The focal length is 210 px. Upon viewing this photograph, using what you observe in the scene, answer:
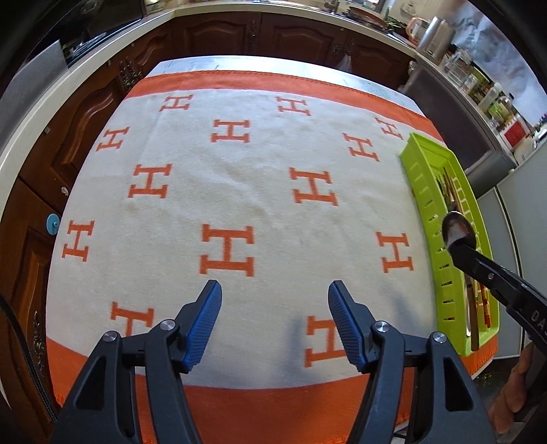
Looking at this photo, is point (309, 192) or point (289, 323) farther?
point (309, 192)

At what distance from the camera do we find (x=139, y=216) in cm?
17.7

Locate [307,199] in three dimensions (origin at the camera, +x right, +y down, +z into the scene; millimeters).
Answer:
(36, -32, 208)

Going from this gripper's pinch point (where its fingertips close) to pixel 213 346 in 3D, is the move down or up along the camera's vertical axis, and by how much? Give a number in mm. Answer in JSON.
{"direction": "down", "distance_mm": 57}

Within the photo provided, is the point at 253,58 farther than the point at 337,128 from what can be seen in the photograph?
Yes

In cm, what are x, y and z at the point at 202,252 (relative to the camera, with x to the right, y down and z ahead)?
(-6.0, 1.8, 17.3)

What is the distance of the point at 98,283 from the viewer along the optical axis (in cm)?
14.4

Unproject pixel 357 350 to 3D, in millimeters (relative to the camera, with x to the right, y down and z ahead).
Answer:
(33, 47, 68)

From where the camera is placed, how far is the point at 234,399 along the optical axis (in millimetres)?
128

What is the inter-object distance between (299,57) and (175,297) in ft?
3.25

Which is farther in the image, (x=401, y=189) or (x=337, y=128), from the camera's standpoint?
(x=337, y=128)

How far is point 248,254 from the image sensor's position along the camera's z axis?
17.8 cm

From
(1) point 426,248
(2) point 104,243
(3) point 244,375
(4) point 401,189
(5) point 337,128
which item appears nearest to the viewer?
(3) point 244,375

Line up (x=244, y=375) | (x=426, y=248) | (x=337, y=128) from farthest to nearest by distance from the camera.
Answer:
(x=337, y=128)
(x=426, y=248)
(x=244, y=375)

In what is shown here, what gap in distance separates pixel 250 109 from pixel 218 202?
155 millimetres

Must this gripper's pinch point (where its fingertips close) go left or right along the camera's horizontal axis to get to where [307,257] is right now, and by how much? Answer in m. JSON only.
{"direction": "right", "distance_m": 0.031}

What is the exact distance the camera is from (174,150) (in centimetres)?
21.1

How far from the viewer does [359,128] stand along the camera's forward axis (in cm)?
27.4

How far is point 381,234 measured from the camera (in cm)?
20.6

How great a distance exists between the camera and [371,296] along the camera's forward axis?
0.18 metres

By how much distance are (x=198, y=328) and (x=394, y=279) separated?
0.19 m

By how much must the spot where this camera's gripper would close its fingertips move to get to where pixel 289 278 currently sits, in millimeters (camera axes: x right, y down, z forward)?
(15, 5, 45)

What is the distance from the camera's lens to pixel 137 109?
0.774 feet

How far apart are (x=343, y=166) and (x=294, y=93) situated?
0.16m

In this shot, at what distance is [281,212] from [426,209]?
189mm

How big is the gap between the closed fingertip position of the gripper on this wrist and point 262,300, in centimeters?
4.2

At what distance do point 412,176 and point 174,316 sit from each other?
32.6 centimetres
